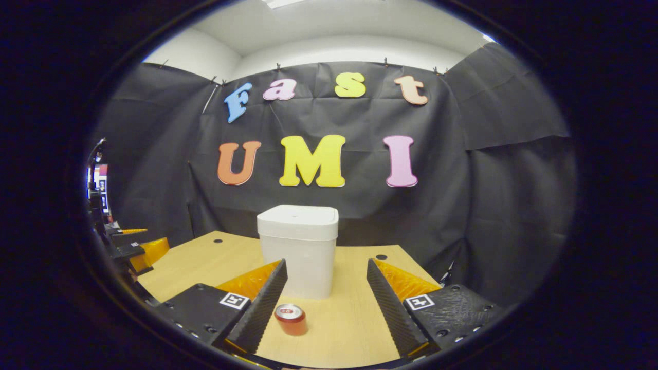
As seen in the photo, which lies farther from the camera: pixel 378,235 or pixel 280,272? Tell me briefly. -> Pixel 378,235, I'd say.
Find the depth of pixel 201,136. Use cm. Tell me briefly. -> 84.1 cm.
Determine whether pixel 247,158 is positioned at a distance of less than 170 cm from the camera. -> Yep.
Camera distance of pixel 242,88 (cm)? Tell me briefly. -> Maybe 86.9 cm.
